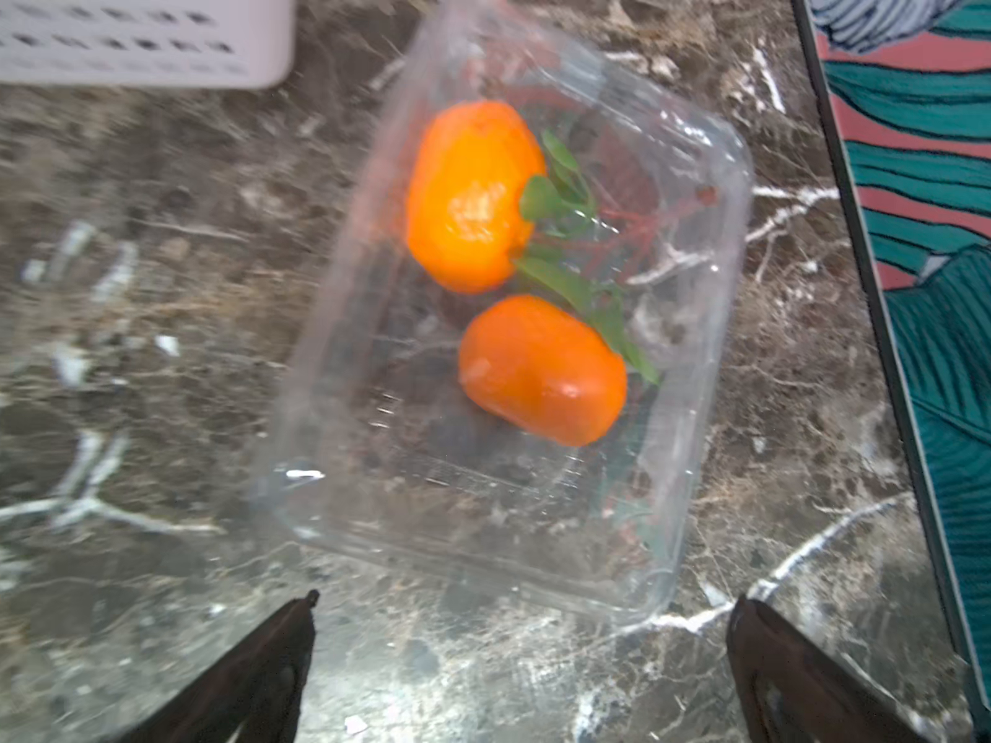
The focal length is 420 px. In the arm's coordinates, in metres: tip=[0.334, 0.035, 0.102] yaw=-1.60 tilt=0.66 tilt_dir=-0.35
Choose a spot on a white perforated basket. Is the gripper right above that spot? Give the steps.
White perforated basket: at (74, 42)
Where the gripper would land: (472, 539)
Offset right in the image ≈ -0.155 m
Offset up in the image ≈ 0.176 m
Image right, in the arm's axes = (cos(yaw), sin(yaw)) = (cos(-1.60), sin(-1.60)) = (-0.029, -1.000)
Image up, in the arm's axes = (-sin(yaw), cos(yaw)) = (1.000, -0.029)
Move = offset right × image right + offset up × image up = -0.155 × (-0.029, -1.000) + 0.176 × (1.000, -0.029) = (0.180, 0.150) m
New position = tip + move = (0.334, 0.035) + (0.180, 0.150) = (0.514, 0.185) m
Length of the move = √(0.180² + 0.150²) = 0.234 m
Lined up (within 0.02 m)? 0.234 ≥ 0.02, so no
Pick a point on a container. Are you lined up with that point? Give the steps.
Container: at (396, 475)
Where the gripper would land: (472, 539)
Offset right in the image ≈ -0.034 m
Offset up in the image ≈ 0.026 m
Image right, in the arm's axes = (cos(yaw), sin(yaw)) = (cos(-1.60), sin(-1.60)) = (-0.029, -1.000)
Image up, in the arm's axes = (-sin(yaw), cos(yaw)) = (1.000, -0.029)
Move = offset right × image right + offset up × image up = -0.034 × (-0.029, -1.000) + 0.026 × (1.000, -0.029) = (0.027, 0.033) m
New position = tip + move = (0.334, 0.035) + (0.027, 0.033) = (0.361, 0.068) m
Length of the move = √(0.027² + 0.033²) = 0.043 m
Lined up (within 0.02 m)? 0.043 ≥ 0.02, so no
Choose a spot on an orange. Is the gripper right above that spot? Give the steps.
Orange: at (479, 158)
Where the gripper would land: (472, 539)
Offset right in the image ≈ -0.008 m
Offset up in the image ≈ 0.132 m
Image right, in the arm's axes = (cos(yaw), sin(yaw)) = (cos(-1.60), sin(-1.60)) = (-0.029, -1.000)
Image up, in the arm's axes = (-sin(yaw), cos(yaw)) = (1.000, -0.029)
Move = offset right × image right + offset up × image up = -0.008 × (-0.029, -1.000) + 0.132 × (1.000, -0.029) = (0.132, 0.004) m
New position = tip + move = (0.334, 0.035) + (0.132, 0.004) = (0.466, 0.039) m
Length of the move = √(0.132² + 0.004²) = 0.132 m
Lined up (within 0.02 m)? 0.132 ≥ 0.02, so no
